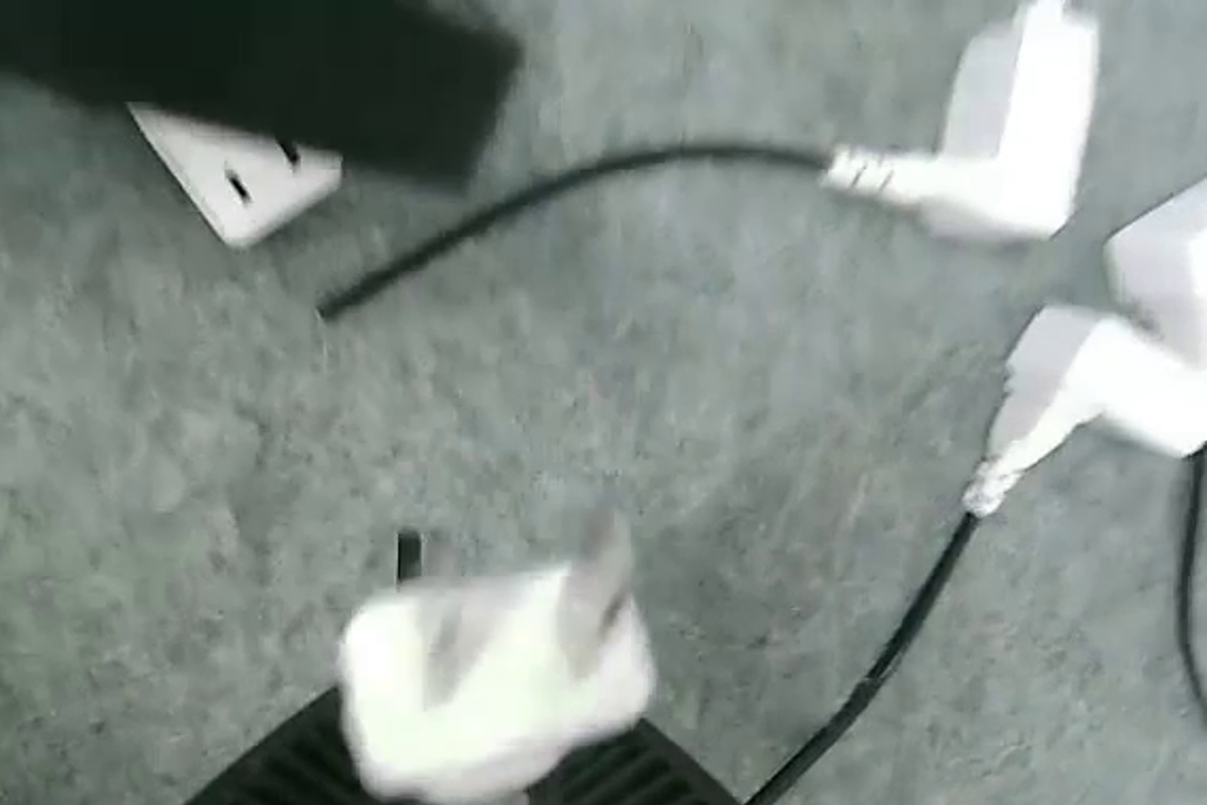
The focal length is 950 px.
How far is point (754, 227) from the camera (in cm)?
24.4
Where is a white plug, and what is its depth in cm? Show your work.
Position in the image: (1002, 181)
Edges: (954, 94), (1062, 224)
Span in pixels = sqrt((1062 - 954)^2 + (224 - 94)^2) = 169 px
Actual span: about 4.5 cm
Distance from the camera = focal length * actual span / span in pixels = 950 * 4.5 / 169 = 25.3 cm
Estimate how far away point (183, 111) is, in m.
0.17
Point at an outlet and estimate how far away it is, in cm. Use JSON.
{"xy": [248, 185], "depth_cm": 19.2}
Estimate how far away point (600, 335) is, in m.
0.24
